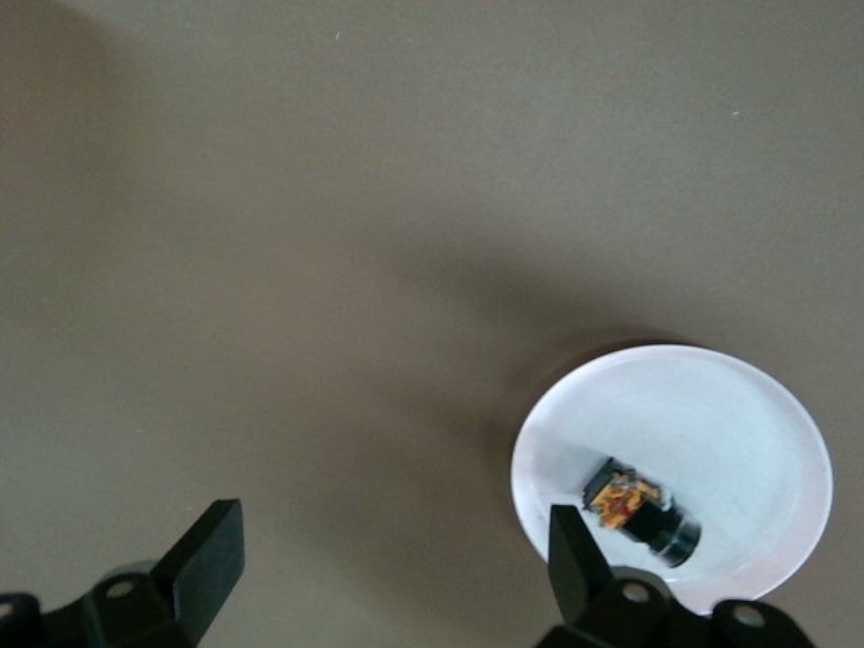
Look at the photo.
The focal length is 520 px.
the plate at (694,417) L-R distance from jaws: Right by 17.2 cm.
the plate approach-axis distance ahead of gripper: 15.5 cm.
